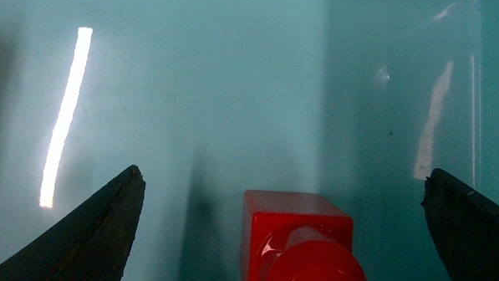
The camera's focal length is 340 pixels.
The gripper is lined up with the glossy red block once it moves 0 cm right and 1 cm down.
